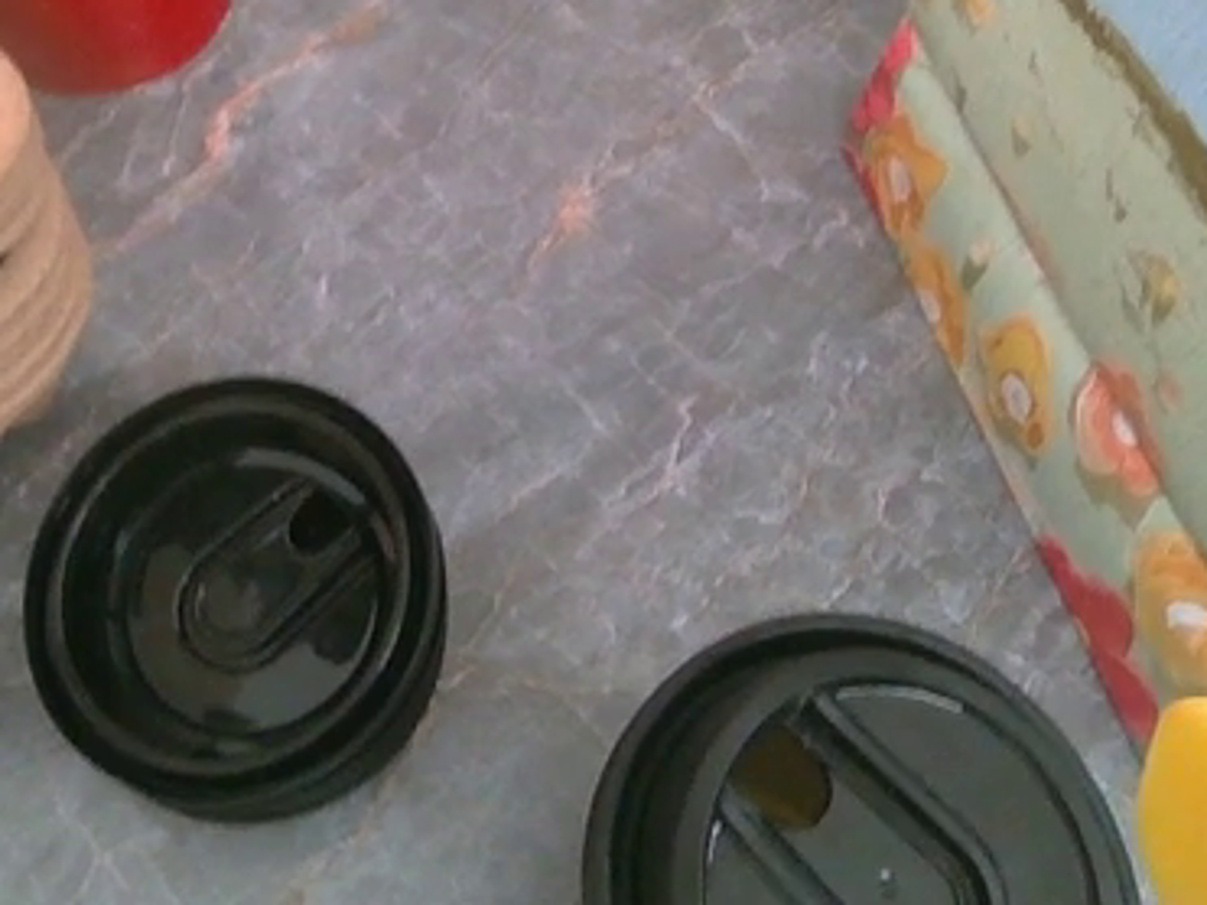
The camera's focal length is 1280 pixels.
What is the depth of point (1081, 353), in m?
0.318
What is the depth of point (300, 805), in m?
0.270
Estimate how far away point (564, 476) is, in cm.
35.2
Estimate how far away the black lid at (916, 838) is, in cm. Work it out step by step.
Real size ≈ 8.3 cm
Edge pixels: (587, 838), (1117, 838)
Size in pixels = 1117 − 587 = 530 px
Depth = focal length × real size / size in pixels = 1280 × 8.3 / 530 = 20.0 cm
